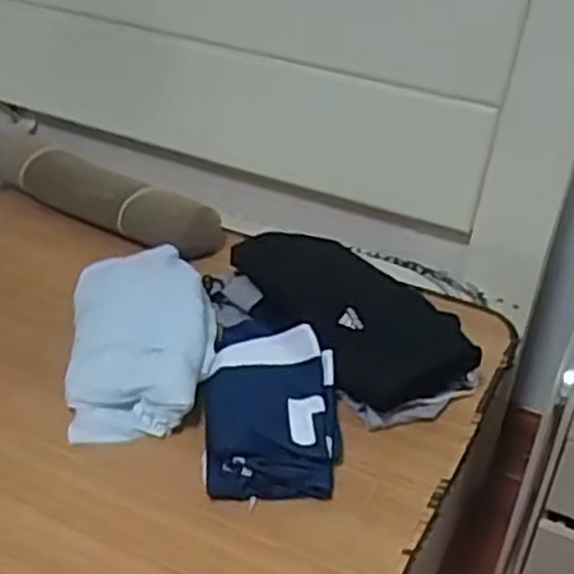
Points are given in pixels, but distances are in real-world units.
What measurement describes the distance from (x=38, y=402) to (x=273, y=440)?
1.010 ft

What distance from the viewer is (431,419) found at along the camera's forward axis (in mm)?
993

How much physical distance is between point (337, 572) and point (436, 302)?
20.91 inches

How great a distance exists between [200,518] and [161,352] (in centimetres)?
22.7

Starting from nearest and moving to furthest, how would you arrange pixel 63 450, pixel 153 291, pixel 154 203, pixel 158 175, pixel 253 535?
pixel 253 535 < pixel 63 450 < pixel 153 291 < pixel 154 203 < pixel 158 175

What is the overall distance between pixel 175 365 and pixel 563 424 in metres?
0.519

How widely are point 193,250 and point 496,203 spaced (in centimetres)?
64.7

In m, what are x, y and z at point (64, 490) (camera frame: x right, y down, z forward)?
(-0.242, 0.221, 0.860)

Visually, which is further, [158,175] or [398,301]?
[158,175]

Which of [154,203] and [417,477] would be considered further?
[154,203]

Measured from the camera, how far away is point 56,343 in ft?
3.466

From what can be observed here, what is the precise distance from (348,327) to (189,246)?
0.347 meters

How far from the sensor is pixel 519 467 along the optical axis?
152.1cm

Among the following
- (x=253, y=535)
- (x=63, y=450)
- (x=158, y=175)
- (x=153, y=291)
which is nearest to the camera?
(x=253, y=535)

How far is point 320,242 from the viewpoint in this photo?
47.35 inches

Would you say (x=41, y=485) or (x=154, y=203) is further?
(x=154, y=203)

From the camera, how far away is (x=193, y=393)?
948 millimetres

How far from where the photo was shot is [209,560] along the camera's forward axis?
2.579ft

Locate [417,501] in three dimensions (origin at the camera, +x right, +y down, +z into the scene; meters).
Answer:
(0.143, 0.235, 0.859)

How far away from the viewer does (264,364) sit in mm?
999

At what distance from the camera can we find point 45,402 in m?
0.980

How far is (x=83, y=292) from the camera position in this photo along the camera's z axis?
108.3cm

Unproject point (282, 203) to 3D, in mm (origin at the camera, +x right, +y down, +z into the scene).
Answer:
(-8, -147, 1412)
